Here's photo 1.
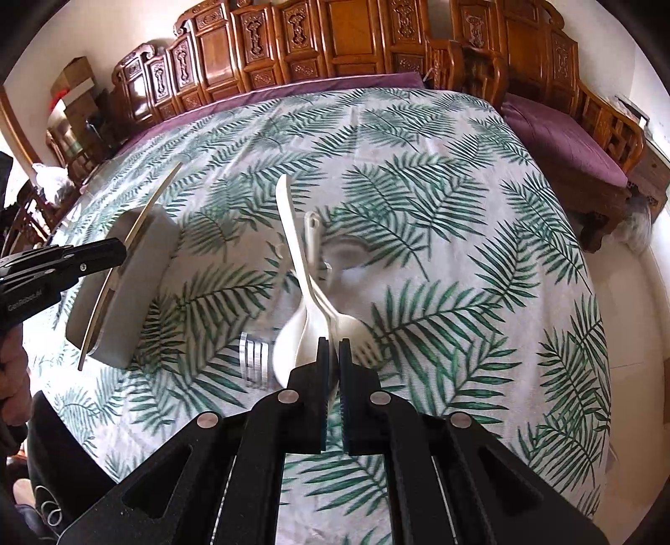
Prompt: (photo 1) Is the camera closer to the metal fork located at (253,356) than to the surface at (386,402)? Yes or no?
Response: no

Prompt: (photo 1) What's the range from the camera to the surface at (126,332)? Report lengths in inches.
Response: 8.3 in

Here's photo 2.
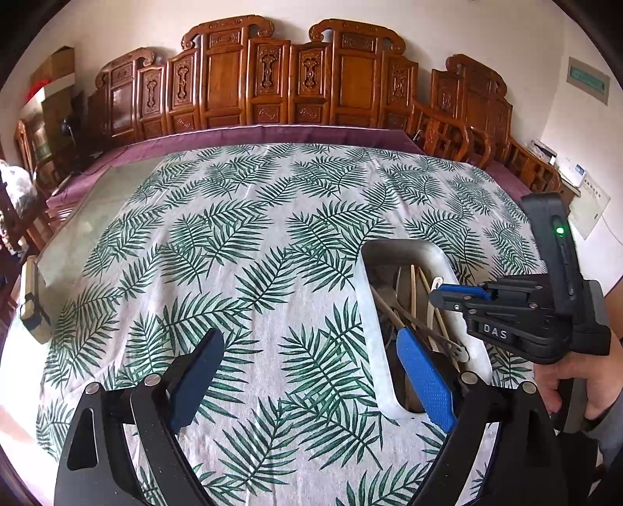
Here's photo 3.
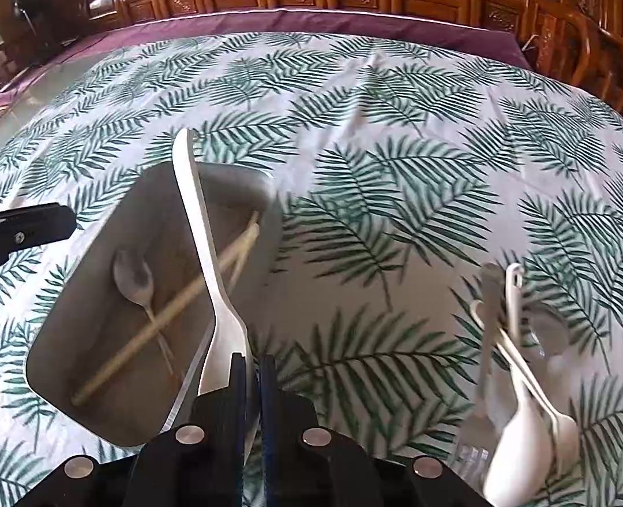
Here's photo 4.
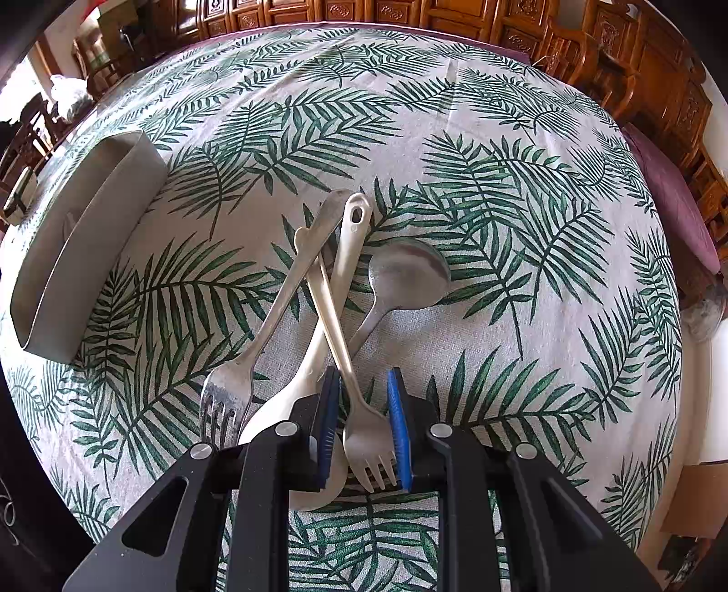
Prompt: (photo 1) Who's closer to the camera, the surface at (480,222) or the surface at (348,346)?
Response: the surface at (348,346)

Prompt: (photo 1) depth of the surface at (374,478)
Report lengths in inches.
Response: 5.7 in

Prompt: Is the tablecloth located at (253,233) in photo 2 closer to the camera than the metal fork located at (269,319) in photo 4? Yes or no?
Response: no

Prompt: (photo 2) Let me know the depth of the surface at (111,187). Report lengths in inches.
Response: 18.9 in

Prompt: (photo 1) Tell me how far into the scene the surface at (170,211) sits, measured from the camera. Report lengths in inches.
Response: 13.5 in

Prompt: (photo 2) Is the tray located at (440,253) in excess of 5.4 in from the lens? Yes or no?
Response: yes

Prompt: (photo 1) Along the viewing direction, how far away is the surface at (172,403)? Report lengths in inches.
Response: 7.5 in

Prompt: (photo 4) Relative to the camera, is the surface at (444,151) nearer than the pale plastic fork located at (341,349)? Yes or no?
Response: no

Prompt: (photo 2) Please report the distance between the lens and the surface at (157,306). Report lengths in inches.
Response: 10.5 in

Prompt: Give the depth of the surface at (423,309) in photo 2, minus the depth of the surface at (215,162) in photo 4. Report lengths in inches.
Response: 3.6 in

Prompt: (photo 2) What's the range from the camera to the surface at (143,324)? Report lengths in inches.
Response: 9.9 in

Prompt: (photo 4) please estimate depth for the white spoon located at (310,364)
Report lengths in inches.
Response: 5.0 in

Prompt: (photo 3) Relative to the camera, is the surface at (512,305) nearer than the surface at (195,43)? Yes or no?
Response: yes

